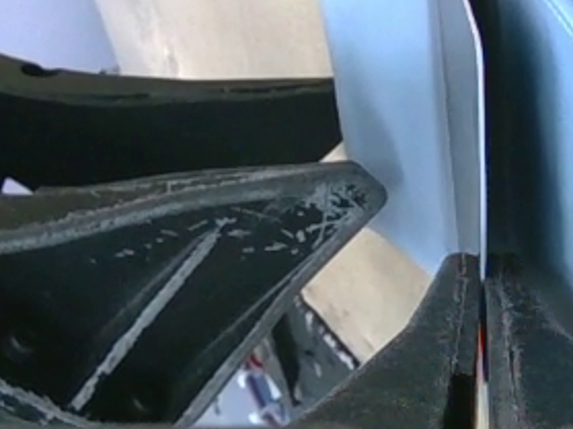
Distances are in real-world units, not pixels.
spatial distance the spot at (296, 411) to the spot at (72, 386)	27.1 cm
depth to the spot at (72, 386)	20.8 cm
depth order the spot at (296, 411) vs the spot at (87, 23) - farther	The spot at (87, 23)
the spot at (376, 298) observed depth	30.4 cm
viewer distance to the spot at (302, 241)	20.3 cm
